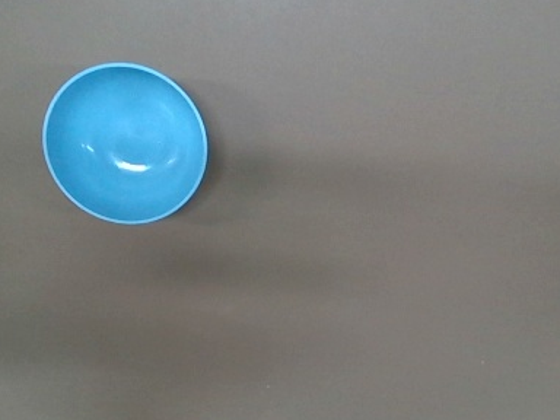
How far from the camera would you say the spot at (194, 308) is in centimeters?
Approx. 57 cm.
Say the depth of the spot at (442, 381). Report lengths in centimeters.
Approx. 61 cm.
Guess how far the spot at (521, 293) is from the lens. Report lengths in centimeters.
Approx. 59 cm.
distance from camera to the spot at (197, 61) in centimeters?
Approx. 50 cm.
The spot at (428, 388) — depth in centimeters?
Approx. 61 cm.
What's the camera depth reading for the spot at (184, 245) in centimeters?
Approx. 55 cm.
